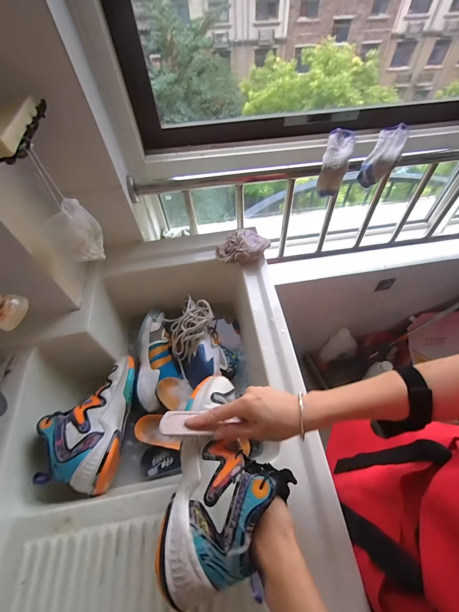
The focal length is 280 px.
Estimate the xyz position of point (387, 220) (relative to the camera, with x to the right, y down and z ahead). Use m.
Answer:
(0.876, -0.467, 1.474)

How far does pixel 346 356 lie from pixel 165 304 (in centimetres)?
108.6

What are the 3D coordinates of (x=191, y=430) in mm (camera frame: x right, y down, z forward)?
(-46, 158, 353)

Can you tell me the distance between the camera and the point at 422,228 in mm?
1133

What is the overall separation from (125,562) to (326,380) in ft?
4.14

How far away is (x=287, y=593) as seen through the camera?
243mm

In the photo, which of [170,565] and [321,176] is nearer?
[170,565]

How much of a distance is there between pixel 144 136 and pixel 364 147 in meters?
0.58

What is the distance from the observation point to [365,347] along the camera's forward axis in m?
1.47

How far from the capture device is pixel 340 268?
102.7 centimetres

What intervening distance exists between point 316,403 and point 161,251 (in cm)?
53.4

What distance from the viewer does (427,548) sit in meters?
0.24

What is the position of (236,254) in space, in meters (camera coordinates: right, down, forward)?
(0.019, -0.122, 0.658)

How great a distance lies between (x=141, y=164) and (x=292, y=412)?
0.66 m

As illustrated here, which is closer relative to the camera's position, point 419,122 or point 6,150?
point 6,150

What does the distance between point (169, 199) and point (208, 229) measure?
0.46m

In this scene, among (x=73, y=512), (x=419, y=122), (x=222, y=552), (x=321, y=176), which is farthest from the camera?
(x=419, y=122)

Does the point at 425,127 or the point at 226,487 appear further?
the point at 425,127

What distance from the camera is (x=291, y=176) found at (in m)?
0.72

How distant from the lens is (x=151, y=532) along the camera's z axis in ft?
1.27

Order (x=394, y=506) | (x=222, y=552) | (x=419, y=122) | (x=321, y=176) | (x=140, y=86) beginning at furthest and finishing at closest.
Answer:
1. (x=419, y=122)
2. (x=321, y=176)
3. (x=140, y=86)
4. (x=394, y=506)
5. (x=222, y=552)

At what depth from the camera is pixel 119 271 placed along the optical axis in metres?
0.68

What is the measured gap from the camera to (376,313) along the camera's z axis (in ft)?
4.65
